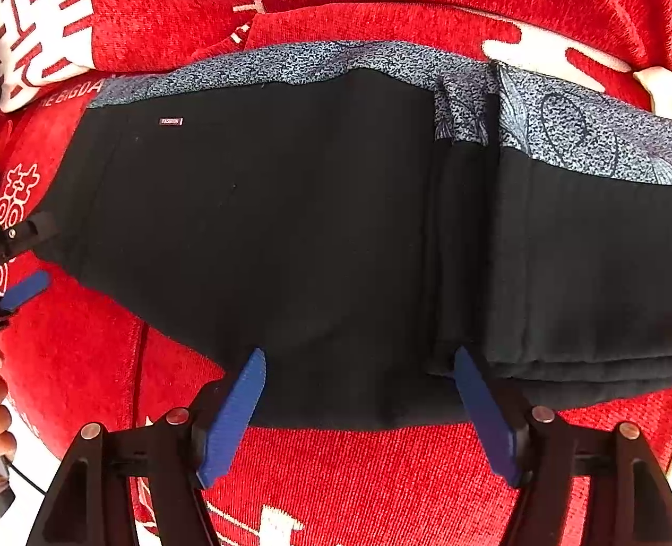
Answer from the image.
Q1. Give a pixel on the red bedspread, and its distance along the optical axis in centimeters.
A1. <420, 499>, 14 cm

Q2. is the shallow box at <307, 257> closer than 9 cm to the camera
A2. No shallow box in view.

